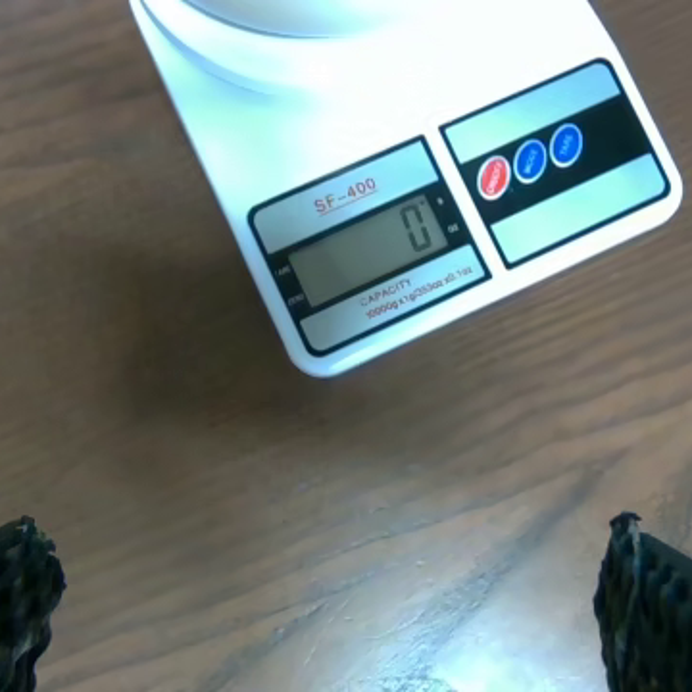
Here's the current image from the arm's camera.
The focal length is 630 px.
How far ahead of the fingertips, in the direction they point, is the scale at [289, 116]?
around 6.2 inches
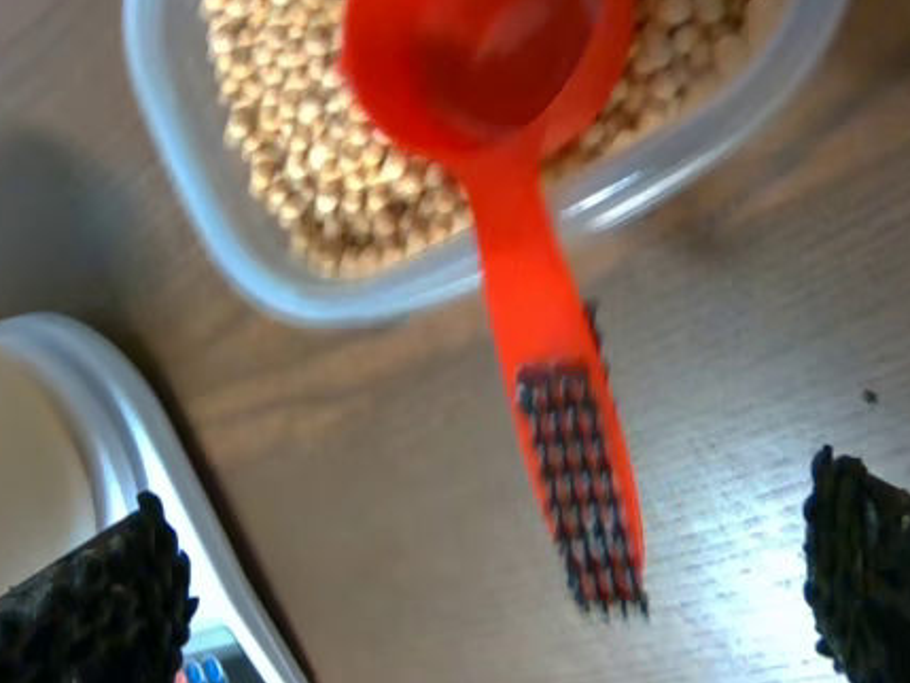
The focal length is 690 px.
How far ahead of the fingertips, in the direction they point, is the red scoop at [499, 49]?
around 3.9 inches
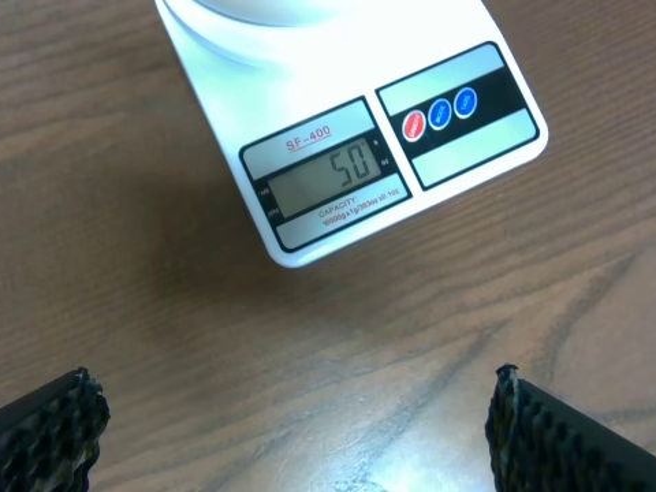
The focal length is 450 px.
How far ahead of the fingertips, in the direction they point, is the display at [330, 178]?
around 5.3 inches
